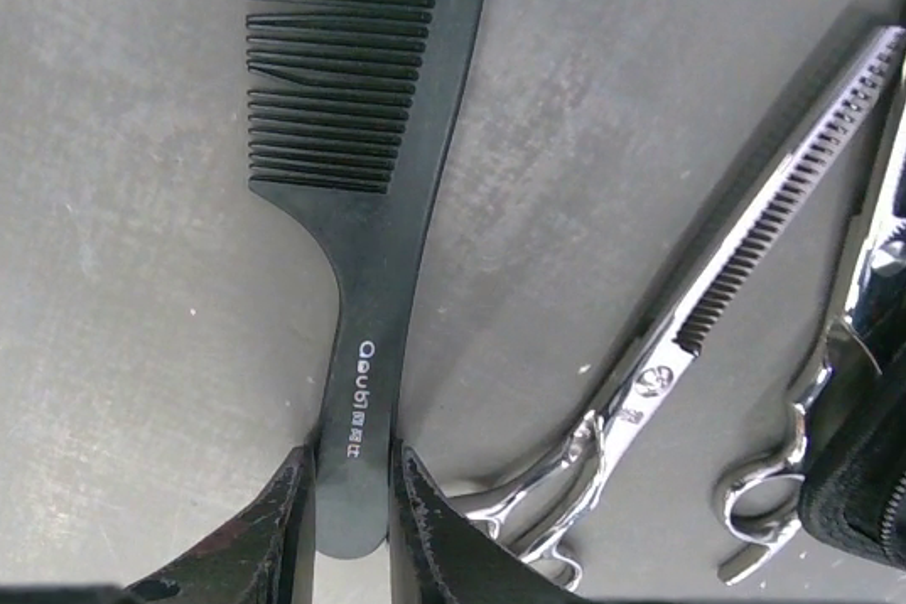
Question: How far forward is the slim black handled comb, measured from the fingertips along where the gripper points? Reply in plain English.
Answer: Approx. 26 millimetres.

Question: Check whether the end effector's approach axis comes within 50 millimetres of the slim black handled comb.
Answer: No

